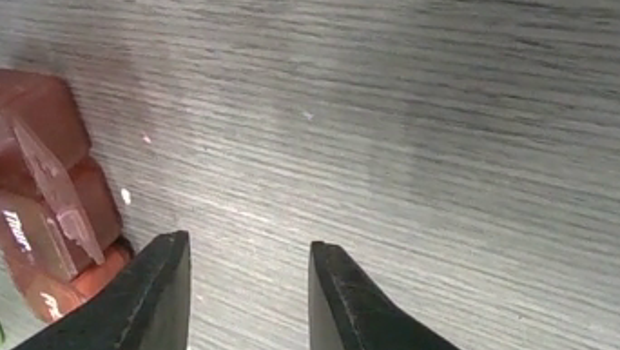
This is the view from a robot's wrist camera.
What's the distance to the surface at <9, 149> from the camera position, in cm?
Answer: 19.9 centimetres.
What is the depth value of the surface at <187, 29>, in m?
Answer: 0.167 metres.
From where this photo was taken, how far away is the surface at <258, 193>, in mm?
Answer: 185 millimetres.
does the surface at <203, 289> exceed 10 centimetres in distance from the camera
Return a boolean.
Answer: True
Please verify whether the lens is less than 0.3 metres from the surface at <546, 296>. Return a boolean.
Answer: True
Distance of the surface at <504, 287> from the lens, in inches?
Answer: 6.1 inches.
